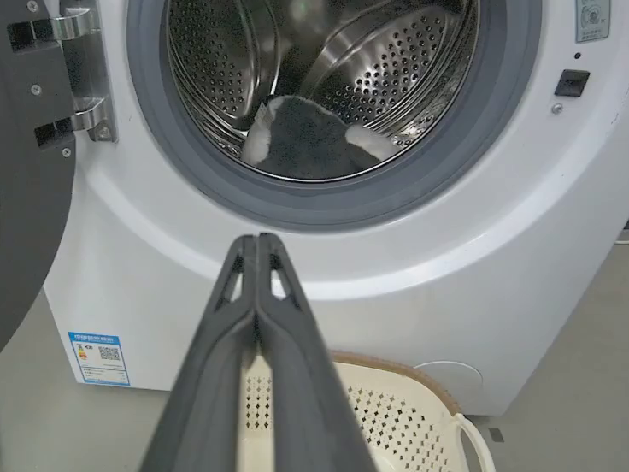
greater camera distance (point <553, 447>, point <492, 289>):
point <553, 447>
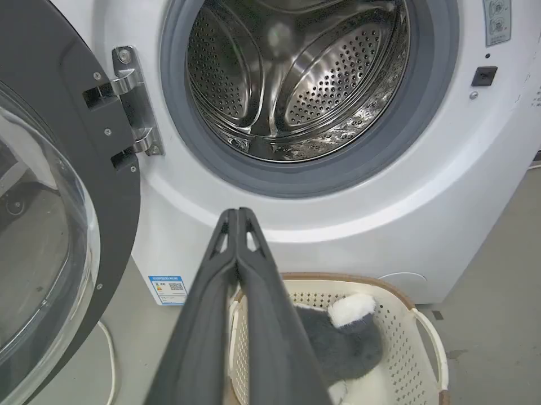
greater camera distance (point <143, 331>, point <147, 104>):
point <143, 331>
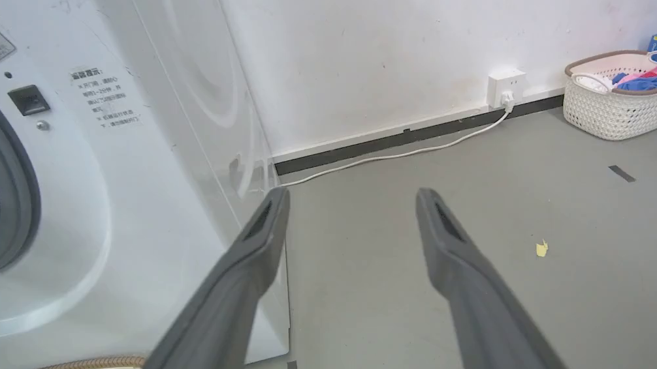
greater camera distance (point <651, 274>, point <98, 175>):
point <651, 274>
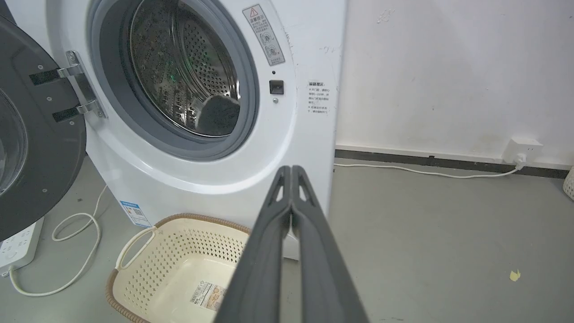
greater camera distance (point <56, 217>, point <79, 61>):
point <56, 217>
